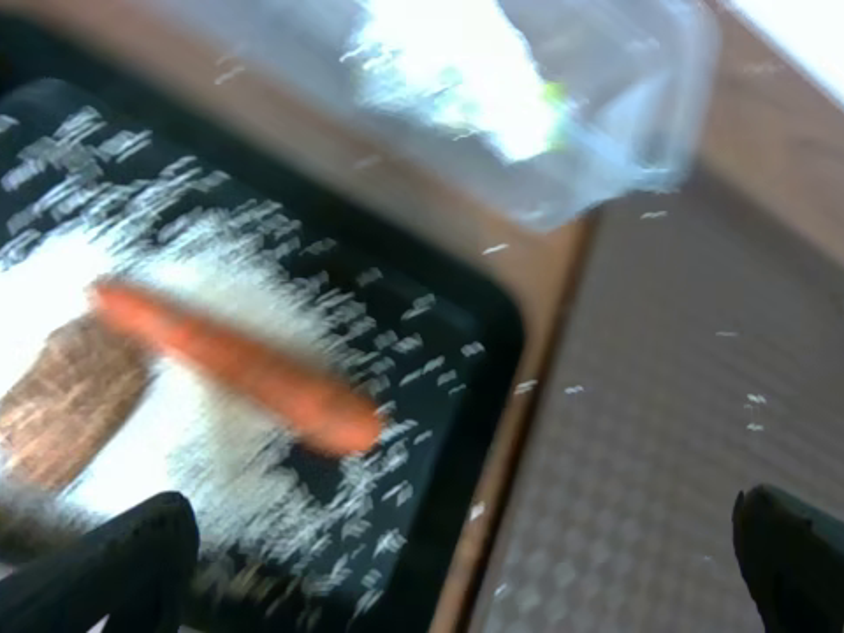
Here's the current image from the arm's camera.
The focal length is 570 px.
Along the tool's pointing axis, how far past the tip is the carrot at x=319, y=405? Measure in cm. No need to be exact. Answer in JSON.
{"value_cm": 13}
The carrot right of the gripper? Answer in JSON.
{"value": false}
